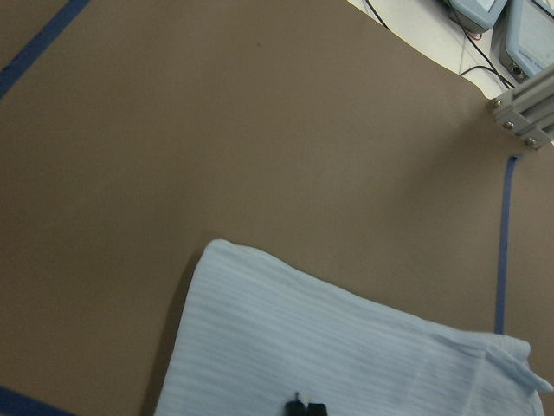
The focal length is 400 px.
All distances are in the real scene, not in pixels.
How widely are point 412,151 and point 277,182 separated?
0.144m

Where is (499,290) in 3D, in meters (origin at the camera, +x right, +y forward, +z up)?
(0.191, 0.346, -0.069)

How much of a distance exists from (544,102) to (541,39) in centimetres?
43.2

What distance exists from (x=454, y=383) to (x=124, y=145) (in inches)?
11.12

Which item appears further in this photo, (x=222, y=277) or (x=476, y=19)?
(x=476, y=19)

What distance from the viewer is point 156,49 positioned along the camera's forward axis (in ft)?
0.944

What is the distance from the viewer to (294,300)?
10.43 inches

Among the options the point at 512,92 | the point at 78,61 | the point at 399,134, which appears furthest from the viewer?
the point at 512,92

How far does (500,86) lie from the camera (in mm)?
655

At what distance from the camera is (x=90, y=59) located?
0.869 feet

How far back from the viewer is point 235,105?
0.300 m

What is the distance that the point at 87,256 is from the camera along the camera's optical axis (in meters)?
0.224

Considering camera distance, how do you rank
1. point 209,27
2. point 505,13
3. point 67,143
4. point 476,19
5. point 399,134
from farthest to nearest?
point 505,13
point 476,19
point 399,134
point 209,27
point 67,143

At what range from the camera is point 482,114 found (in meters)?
0.424

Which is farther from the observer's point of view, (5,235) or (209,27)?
(209,27)

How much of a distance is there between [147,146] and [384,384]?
22.1 cm

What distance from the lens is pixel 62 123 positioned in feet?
0.798

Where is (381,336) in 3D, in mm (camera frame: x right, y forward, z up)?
(73, 281, -88)

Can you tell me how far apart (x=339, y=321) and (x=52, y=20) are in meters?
0.276

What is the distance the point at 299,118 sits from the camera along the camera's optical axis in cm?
32.1

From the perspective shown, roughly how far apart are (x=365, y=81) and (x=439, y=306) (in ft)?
0.675

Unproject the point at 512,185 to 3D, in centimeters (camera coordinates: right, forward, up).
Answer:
(23.7, 40.5, 2.6)

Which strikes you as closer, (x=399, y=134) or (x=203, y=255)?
(x=203, y=255)
